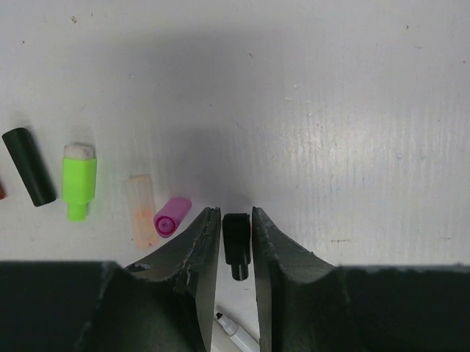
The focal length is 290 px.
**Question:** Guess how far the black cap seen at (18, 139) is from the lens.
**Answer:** approx. 14.7 cm

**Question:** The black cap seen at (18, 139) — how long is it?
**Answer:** approx. 4.1 cm

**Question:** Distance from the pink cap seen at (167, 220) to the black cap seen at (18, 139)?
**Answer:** approx. 9.1 cm

